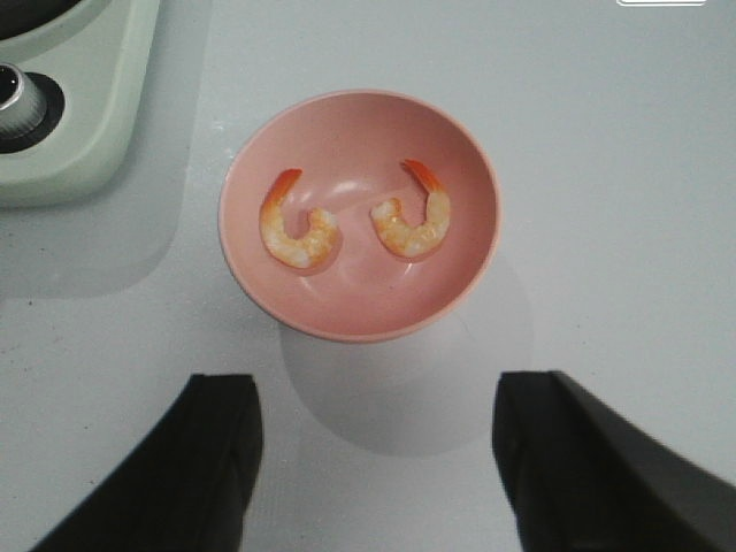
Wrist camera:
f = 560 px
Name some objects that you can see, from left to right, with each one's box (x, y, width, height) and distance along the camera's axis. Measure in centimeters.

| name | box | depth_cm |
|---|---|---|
| light green stove | [0, 0, 160, 207] | 30.8 |
| pink bowl | [218, 90, 282, 253] | 31.8 |
| orange shrimp | [260, 169, 78, 100] | 31.1 |
| orange shrimp | [370, 159, 81, 100] | 31.8 |

